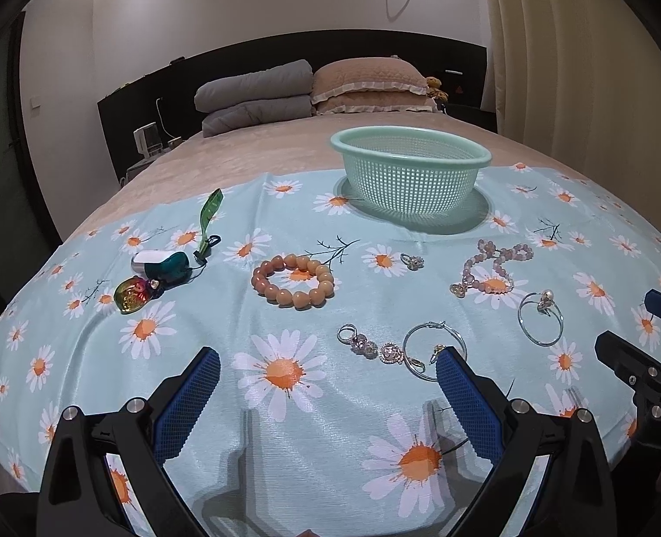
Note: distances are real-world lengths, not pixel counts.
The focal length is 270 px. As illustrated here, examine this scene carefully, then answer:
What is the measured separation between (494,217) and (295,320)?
27.7 centimetres

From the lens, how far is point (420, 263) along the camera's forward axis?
0.233 m

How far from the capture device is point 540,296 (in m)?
0.183

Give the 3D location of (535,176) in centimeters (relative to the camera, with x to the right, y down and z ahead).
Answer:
(40.2, -18.3, 39.3)

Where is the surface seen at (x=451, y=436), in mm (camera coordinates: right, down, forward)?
(68, 94, 119)

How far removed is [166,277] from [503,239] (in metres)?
0.362

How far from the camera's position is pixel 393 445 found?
0.397 feet

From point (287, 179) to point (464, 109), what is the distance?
1707mm

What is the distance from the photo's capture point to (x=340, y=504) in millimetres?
98

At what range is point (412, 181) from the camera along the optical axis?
25.4 cm

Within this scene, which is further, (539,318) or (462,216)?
(462,216)

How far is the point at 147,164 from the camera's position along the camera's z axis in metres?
1.301

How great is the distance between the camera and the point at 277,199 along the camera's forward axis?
1.153 feet

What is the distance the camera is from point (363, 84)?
1187 mm

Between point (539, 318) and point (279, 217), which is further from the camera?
point (279, 217)

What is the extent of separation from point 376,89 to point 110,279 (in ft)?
4.804

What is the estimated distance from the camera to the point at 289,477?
10.9 cm

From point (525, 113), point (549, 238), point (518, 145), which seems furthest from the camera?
point (525, 113)

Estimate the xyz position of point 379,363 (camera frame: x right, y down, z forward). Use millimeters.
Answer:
(31, 59, 159)

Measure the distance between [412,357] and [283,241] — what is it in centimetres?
17.3

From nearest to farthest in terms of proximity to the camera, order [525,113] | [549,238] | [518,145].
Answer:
1. [549,238]
2. [518,145]
3. [525,113]

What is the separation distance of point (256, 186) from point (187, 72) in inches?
67.84
